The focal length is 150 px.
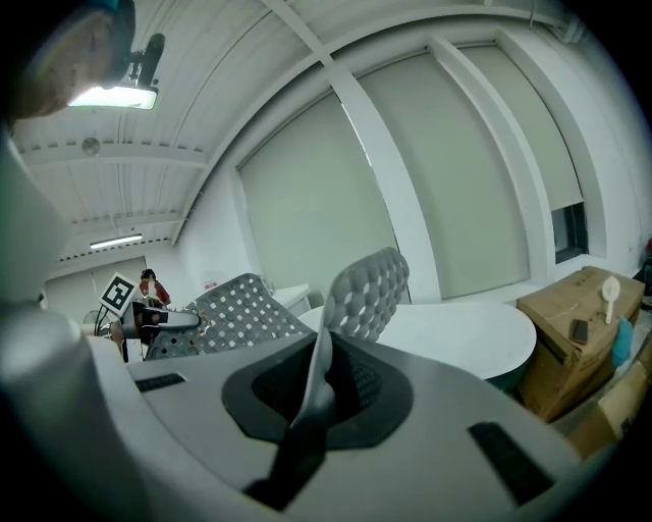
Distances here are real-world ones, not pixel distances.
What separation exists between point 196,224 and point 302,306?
9.385 feet

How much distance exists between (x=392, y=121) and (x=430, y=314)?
1445 millimetres

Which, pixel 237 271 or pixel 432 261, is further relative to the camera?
pixel 237 271

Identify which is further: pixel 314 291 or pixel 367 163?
pixel 314 291

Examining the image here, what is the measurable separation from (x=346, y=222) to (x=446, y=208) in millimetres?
780

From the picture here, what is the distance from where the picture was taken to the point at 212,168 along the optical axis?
69.75 inches

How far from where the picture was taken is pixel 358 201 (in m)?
1.197

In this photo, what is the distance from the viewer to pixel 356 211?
1223 millimetres

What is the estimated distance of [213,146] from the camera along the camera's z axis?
154.5 cm

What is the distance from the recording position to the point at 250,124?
140.8 centimetres

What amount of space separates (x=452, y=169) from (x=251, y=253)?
216.5 centimetres

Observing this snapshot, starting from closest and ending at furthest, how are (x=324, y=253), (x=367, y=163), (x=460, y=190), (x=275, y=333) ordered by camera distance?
(x=275, y=333), (x=460, y=190), (x=367, y=163), (x=324, y=253)

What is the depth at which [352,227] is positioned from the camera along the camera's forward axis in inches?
49.66

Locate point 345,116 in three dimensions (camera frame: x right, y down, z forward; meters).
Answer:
(0.171, -1.258, 1.082)

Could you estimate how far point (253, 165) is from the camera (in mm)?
1697

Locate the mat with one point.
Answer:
(351,307)

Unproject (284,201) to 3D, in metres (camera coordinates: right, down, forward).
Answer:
(-0.444, -0.596, 1.542)

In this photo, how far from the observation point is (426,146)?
868 mm
